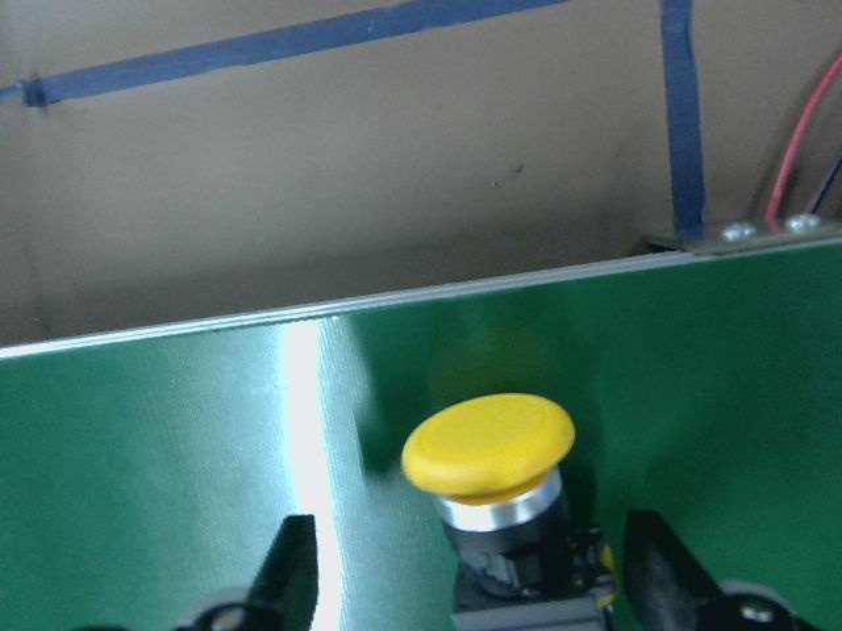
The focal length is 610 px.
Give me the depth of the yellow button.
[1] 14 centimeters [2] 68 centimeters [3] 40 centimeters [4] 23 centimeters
1
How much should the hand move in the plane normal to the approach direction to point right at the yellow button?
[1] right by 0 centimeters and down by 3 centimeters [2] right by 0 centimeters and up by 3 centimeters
2
